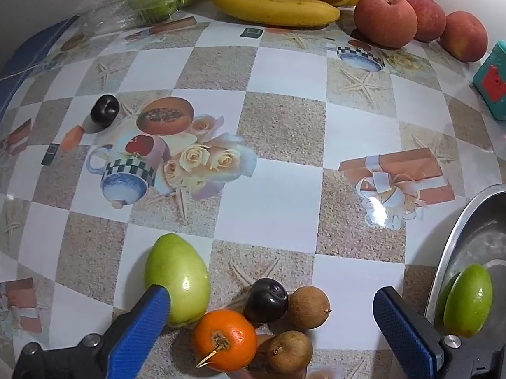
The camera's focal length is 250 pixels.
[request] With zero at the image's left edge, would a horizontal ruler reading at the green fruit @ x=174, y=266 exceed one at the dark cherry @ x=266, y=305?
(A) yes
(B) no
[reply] (B)
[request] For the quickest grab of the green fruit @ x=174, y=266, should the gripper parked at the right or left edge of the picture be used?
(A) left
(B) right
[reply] (A)
